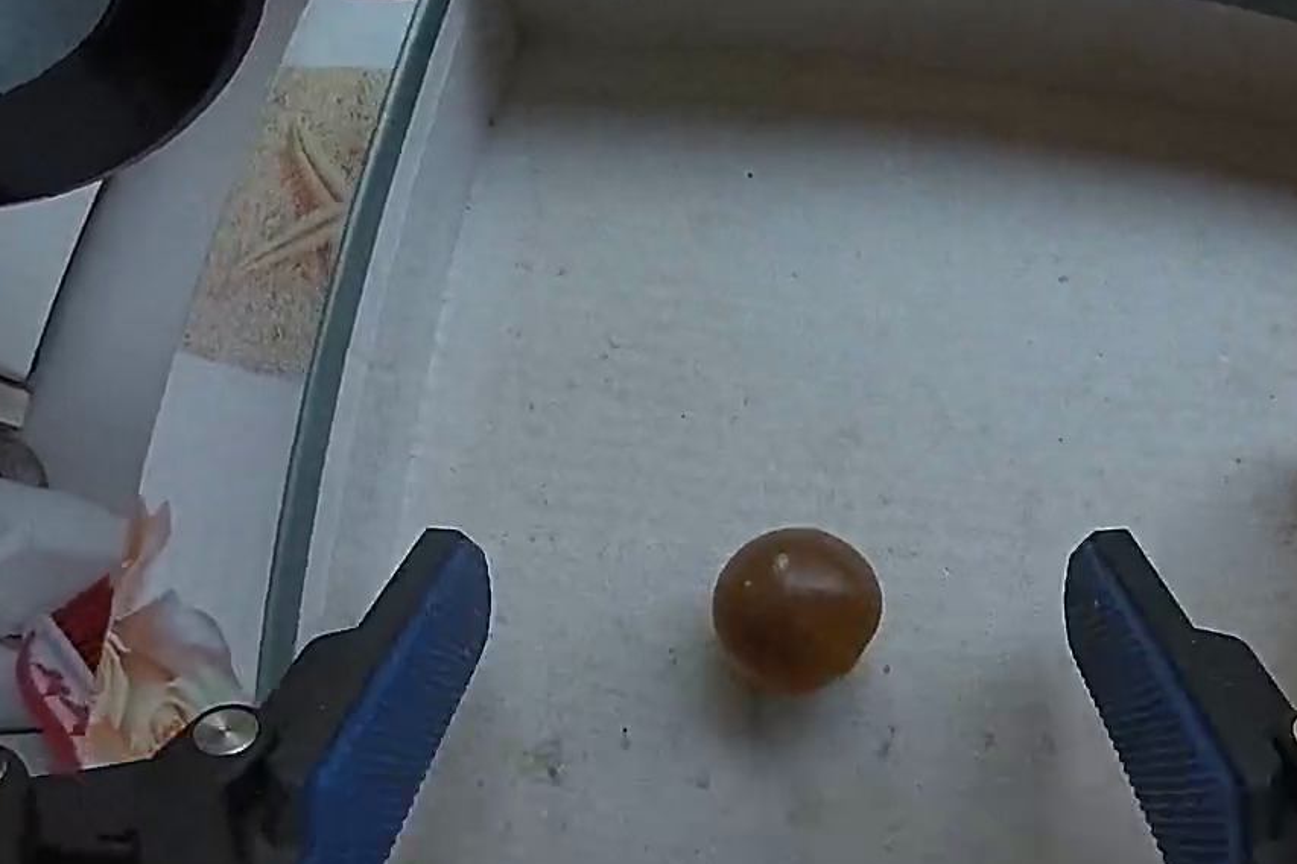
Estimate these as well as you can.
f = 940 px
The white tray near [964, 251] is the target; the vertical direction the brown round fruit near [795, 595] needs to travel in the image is up.
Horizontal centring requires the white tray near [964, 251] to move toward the left.
